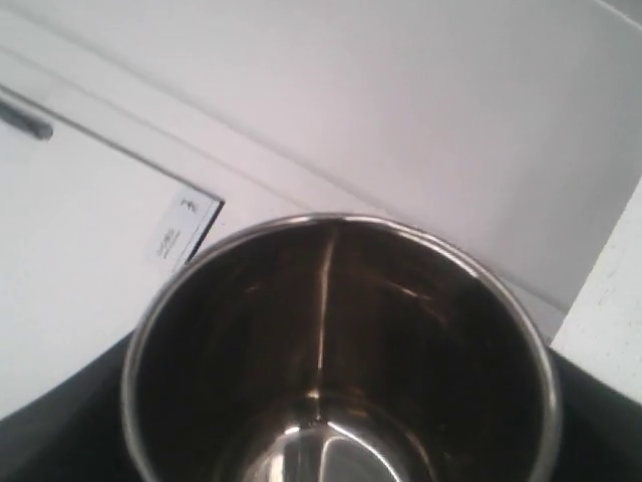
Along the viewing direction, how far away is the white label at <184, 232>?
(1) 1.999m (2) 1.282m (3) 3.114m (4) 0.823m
4
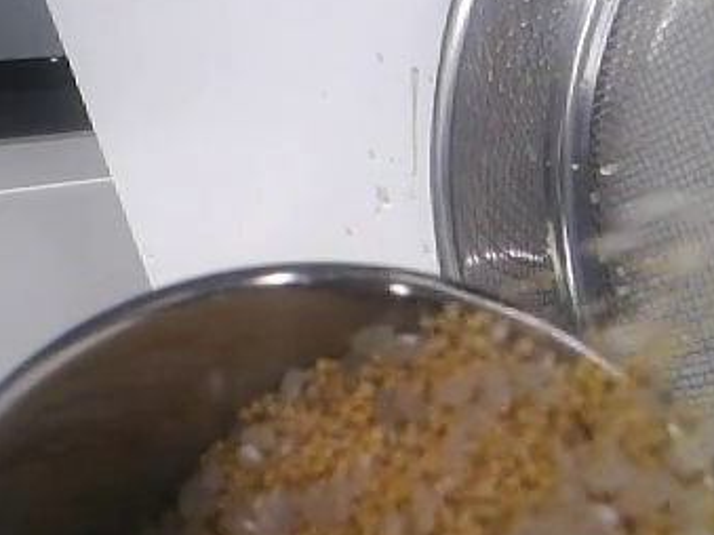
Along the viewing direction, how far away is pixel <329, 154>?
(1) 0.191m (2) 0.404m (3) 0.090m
2
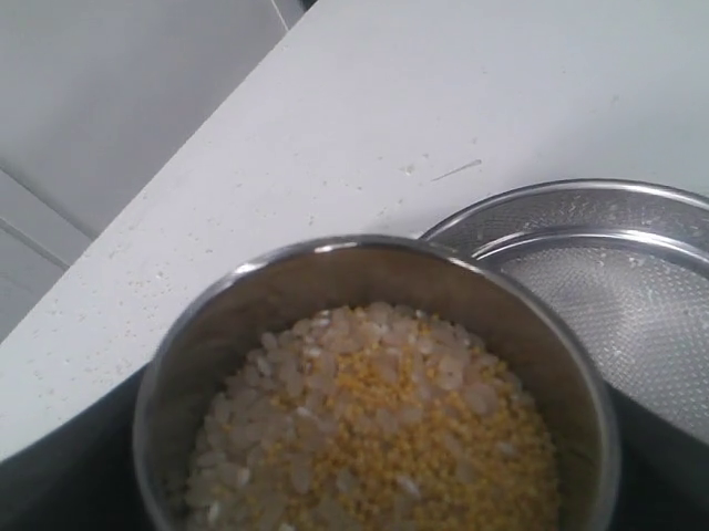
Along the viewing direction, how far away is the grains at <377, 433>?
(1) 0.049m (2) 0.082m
2
